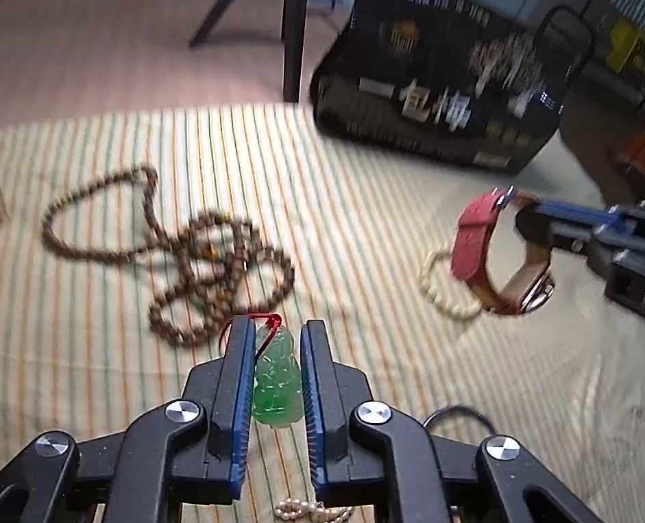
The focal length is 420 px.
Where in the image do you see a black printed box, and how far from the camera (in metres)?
(445, 93), 0.325 metres

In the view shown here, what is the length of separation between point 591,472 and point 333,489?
0.309 m

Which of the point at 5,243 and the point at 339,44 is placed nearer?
the point at 5,243

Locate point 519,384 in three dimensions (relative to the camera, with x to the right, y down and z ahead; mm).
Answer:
(144, 91, 274)

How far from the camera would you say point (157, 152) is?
10.79 inches

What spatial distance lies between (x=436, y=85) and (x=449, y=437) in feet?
0.868

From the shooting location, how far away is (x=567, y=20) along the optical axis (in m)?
1.603

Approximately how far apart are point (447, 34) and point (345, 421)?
314mm

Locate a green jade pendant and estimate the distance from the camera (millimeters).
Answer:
(275,382), 118 millimeters

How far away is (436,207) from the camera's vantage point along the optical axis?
34.0 cm

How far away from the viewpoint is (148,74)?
320 mm

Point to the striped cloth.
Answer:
[110,352]

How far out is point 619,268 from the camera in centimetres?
12.6

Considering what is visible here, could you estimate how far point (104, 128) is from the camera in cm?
26.9

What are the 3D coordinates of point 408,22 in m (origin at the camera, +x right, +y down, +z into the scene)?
(0.070, -0.180, 0.282)

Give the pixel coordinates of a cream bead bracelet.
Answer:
(445, 295)

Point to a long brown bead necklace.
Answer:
(199, 258)

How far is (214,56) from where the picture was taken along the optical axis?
0.368 meters

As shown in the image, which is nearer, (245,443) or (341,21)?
(245,443)

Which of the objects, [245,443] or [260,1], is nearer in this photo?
[245,443]

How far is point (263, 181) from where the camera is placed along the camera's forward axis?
29.3 cm

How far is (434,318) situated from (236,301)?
0.132 m
